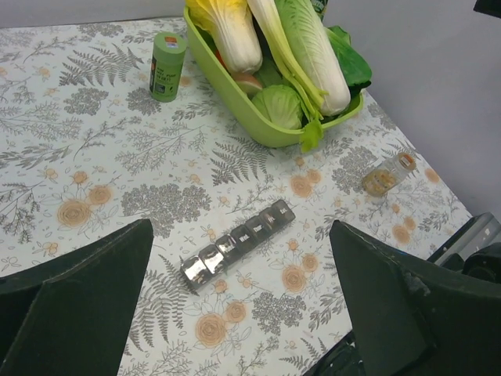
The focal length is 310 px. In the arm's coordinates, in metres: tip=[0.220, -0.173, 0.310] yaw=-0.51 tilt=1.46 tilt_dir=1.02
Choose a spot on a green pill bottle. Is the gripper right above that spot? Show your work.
Green pill bottle: pixel (169, 46)
Going straight down, the gripper lands at: (162, 323)
Gap right in the picture ≈ -0.062 m, ignoring height (the point only appears right of the landing spot because of the viewpoint)
Gap up in the picture ≈ 0.372 m
Picture right, in the arm's axes = (cos(yaw), sin(yaw)) = (cos(-0.51), sin(-0.51)) = (0.873, -0.488)
Picture up, in the arm's axes = (-sin(yaw), cos(yaw)) = (0.488, 0.873)
Move = gap right × picture right + gap up × picture up = -0.062 × (0.873, -0.488) + 0.372 × (0.488, 0.873) = (0.127, 0.355) m
New position = tip + move = (0.220, -0.173) + (0.127, 0.355) = (0.347, 0.182) m
Length of the move = √(0.127² + 0.355²) = 0.377 m
Lined up (within 0.02 m)? 0.377 ≥ 0.02, so no
